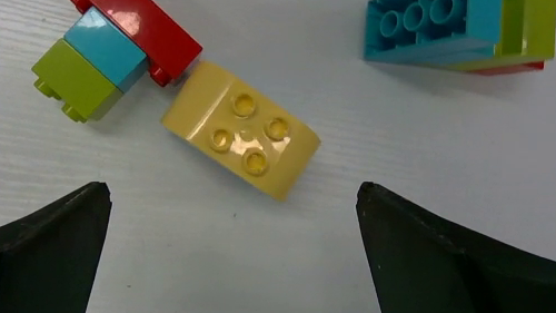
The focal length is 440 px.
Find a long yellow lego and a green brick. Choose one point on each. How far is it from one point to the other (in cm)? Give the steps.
Long yellow lego: pixel (218, 113), depth ≈ 16.7 cm
Green brick: pixel (68, 77), depth ≈ 18.4 cm
Gap across the image ≈ 6.6 cm
Depth gap = 18.4 - 16.7 = 1.7 cm
Total distance = sqrt(gap across the image^2 + depth gap^2) = sqrt(6.6^2 + 1.7^2) = 6.8 cm
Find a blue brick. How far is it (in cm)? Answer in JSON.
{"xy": [443, 18], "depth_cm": 19.1}
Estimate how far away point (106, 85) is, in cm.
18.6
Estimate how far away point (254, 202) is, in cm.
22.5
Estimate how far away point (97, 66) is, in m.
0.18
